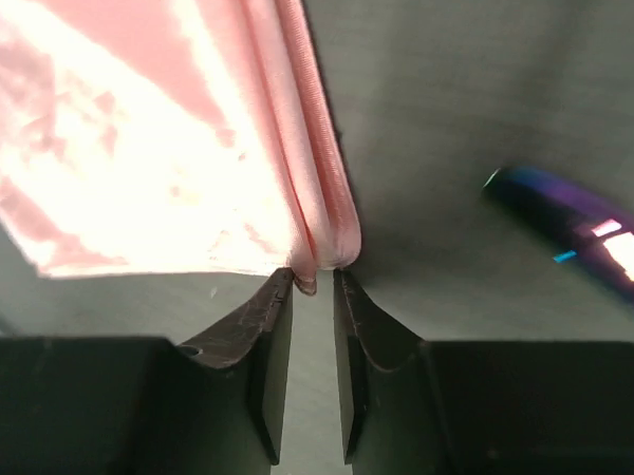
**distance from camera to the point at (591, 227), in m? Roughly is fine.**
I'd say 0.10 metres.

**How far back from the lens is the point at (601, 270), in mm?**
108 millimetres from the camera.

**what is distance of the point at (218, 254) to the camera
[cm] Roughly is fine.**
The point at (218, 254) sits about 18 centimetres away.

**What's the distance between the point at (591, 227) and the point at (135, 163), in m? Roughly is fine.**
Roughly 0.17 metres in a straight line.

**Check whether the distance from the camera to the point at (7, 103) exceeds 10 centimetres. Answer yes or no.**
Yes.

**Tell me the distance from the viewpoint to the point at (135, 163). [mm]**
It's about 177 millimetres away.

